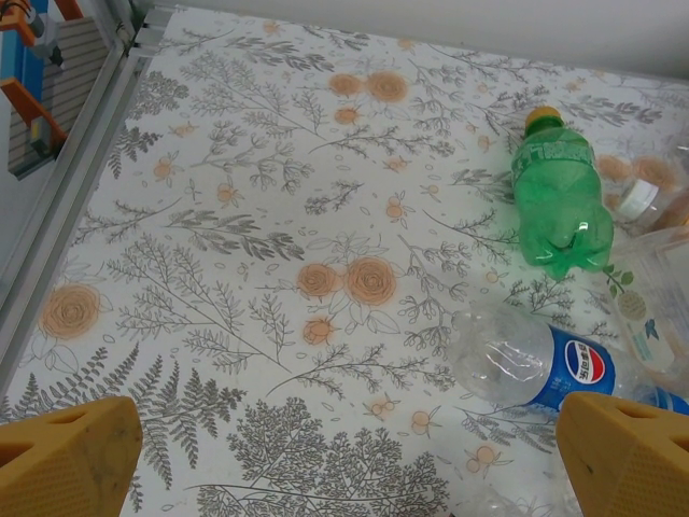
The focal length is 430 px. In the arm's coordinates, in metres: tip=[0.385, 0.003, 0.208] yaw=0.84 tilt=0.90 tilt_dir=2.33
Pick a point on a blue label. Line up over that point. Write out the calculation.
Blue label: at (582, 365)
Spot straight below the gripper: (321, 447)
Error right in the image ≈ 0.153 m
Error up in the image ≈ 0.040 m
Image right, in the arm's axes = (cos(yaw), sin(yaw)) = (cos(0.84), sin(0.84)) = (0.667, 0.745)
Image up, in the arm's axes = (-sin(yaw), cos(yaw)) = (-0.745, 0.667)
Move = error right · image right + error up · image up = 0.153 · (0.667, 0.745) + 0.040 · (-0.745, 0.667) = (0.072, 0.141) m
Target = tip + move = (0.385, 0.003) + (0.072, 0.141) = (0.457, 0.144) m
Length of the move = √(0.072² + 0.141²) = 0.158 m
Already lined up (within 0.02 m)? 0.158 ≥ 0.02, so no
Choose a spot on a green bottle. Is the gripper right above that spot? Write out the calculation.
Green bottle: at (565, 228)
Spot straight below the gripper: (321, 447)
Error right in the image ≈ 0.163 m
Error up in the image ≈ 0.131 m
Image right, in the arm's axes = (cos(yaw), sin(yaw)) = (cos(0.84), sin(0.84)) = (0.667, 0.745)
Image up, in the arm's axes = (-sin(yaw), cos(yaw)) = (-0.745, 0.667)
Move = error right · image right + error up · image up = 0.163 · (0.667, 0.745) + 0.131 · (-0.745, 0.667) = (0.011, 0.209) m
Target = tip + move = (0.385, 0.003) + (0.011, 0.209) = (0.396, 0.212) m
Length of the move = √(0.011² + 0.209²) = 0.209 m
Lined up (within 0.02 m)? 0.209 ≥ 0.02, so no
